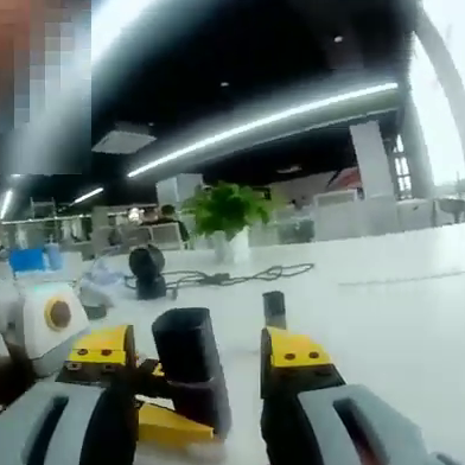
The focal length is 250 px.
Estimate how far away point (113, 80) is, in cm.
253.1
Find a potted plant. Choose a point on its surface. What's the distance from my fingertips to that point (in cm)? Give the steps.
Where the fingertips would meet: at (227, 312), depth ~ 12.8 cm
Potted plant: at (223, 208), depth ~ 90.5 cm
Forward = object depth - fingertip depth = 90.5 - 12.8 = 77.7 cm
Right of the fingertips ~ 4.8 cm
Down from the fingertips ~ -6.3 cm
Distance = sqrt(forward**2 + right**2 + down**2) = sqrt(77.7**2 + 4.8**2 + (-6.3)**2) = 78.1 cm
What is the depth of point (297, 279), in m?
0.587
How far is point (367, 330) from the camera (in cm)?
26.0
